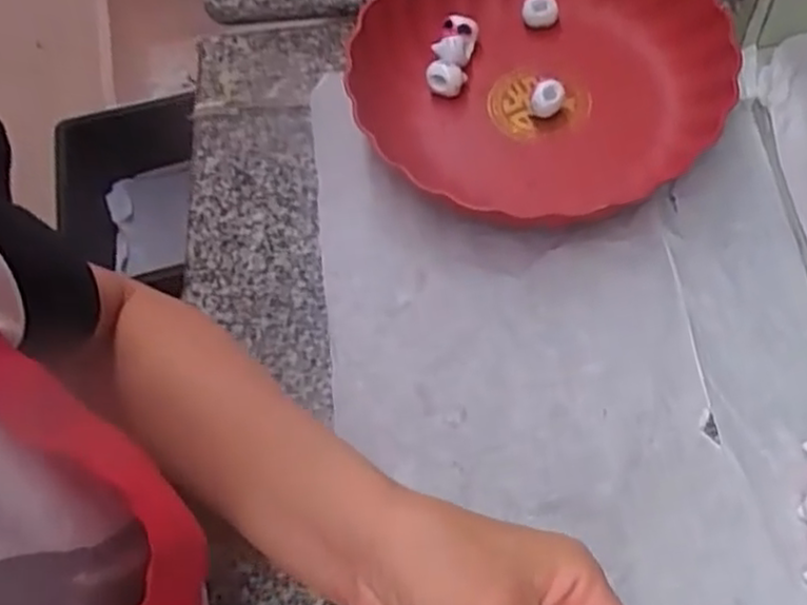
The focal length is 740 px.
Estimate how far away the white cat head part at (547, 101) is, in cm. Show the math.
Edges: (548, 78), (547, 118)
Real size ≈ 2.7 cm
Apparent size = √((548 − 547)² + (118 − 78)²) = 40 px
Depth = focal length × real size ÷ apparent size = 740 × 2.7 ÷ 40 = 50.0 cm
